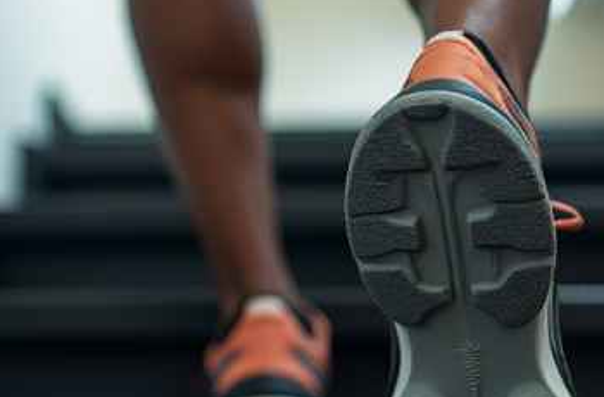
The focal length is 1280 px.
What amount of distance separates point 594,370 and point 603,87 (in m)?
2.80

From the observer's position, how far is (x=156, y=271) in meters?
1.58

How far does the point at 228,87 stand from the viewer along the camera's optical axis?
1145 mm

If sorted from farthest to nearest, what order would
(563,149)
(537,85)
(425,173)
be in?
(537,85) > (563,149) > (425,173)

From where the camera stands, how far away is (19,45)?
2.09m

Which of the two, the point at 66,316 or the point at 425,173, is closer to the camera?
the point at 425,173

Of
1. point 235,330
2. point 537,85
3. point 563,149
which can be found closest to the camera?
point 235,330

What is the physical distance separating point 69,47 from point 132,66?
1155 millimetres

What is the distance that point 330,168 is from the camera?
1905mm

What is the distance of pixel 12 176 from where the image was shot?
2.00 metres

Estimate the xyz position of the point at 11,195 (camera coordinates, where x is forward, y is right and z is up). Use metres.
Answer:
(2.02, -0.45, 0.00)

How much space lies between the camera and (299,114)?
3963 mm

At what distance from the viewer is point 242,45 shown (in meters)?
1.14

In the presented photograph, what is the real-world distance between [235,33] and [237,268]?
8.2 inches

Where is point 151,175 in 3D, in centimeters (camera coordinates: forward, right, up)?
(199, -23, 4)

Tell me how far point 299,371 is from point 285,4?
317 cm

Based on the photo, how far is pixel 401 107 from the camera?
0.68m

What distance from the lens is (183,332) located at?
1200mm

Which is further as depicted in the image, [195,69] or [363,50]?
[363,50]

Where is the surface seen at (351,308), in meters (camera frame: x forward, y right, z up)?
(1.18, 0.05, -0.10)

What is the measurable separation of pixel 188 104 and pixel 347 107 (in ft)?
9.45

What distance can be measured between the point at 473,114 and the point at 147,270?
3.16 feet

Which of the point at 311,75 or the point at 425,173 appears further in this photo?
the point at 311,75
